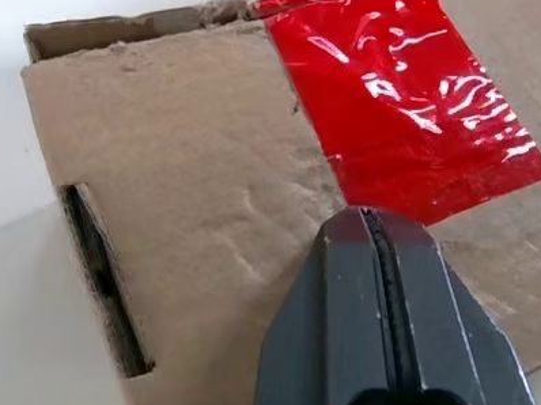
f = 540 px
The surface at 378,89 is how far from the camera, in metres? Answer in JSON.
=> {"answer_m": 0.125}
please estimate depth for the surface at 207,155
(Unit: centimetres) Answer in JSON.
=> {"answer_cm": 11.0}
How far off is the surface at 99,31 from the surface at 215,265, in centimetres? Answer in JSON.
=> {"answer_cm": 6.3}
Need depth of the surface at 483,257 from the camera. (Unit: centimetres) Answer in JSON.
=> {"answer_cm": 11.1}
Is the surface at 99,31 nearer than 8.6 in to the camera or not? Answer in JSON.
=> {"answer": true}
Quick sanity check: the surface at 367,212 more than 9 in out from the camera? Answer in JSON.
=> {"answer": false}
